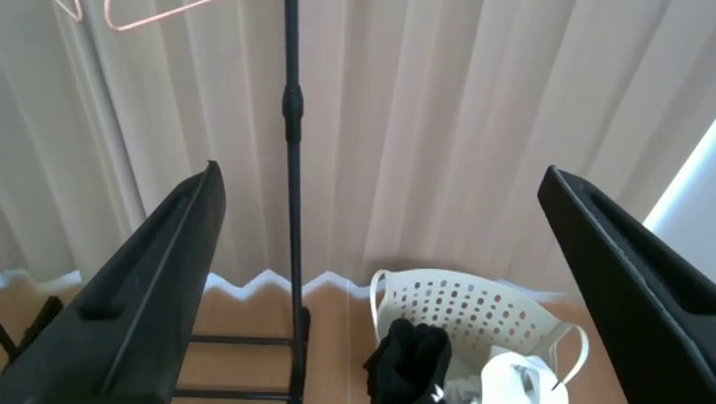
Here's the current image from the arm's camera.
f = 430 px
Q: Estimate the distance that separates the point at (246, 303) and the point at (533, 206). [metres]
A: 0.949
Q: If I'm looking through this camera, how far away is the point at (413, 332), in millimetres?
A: 923
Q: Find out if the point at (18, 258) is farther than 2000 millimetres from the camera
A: nope
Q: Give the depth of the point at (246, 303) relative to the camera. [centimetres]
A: 141.4
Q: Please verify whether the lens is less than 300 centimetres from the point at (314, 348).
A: yep
